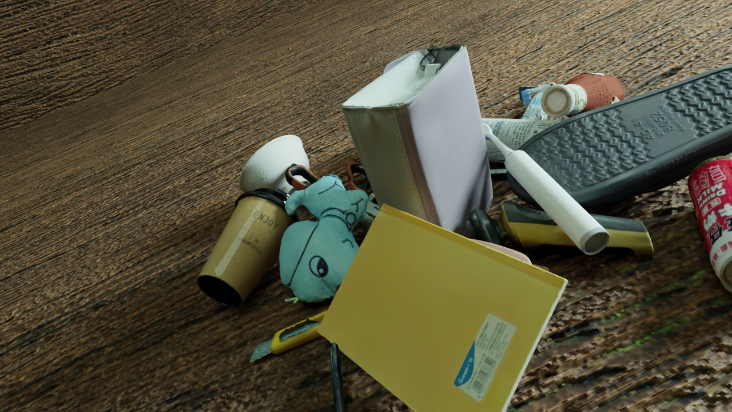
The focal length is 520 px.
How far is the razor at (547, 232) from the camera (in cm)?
50.9
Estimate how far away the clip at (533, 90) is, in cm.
81.6
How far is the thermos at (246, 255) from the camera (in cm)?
64.9
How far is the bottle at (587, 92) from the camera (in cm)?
62.9
